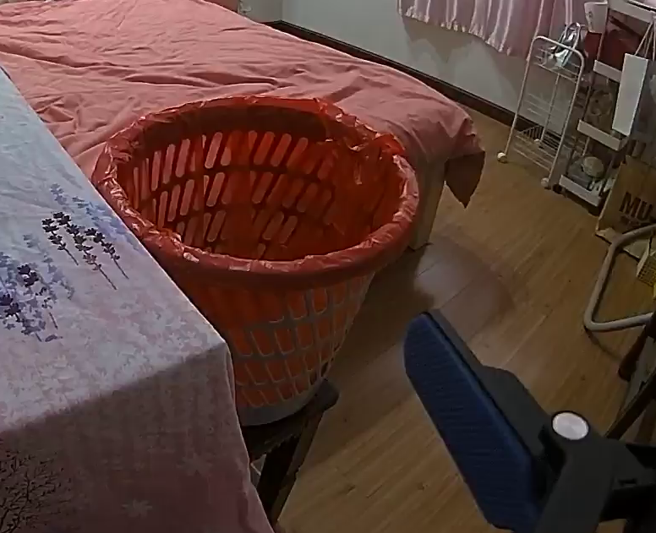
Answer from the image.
Of the point at <628, 67> and the point at <454, 21>, which sits deeper in the scene? the point at <454, 21>
Of the point at <29, 460> and the point at <80, 200>, which sits deeper in the scene? the point at <80, 200>
Of the point at <265, 100> and the point at <68, 6>, which sits deeper in the scene? the point at <68, 6>
What's the depth to the point at <216, 221>, in cm? 60.0cm
What's the as-the-crow-flies distance from the point at <68, 6> to the point at <80, 200>, in cm? 191.0cm
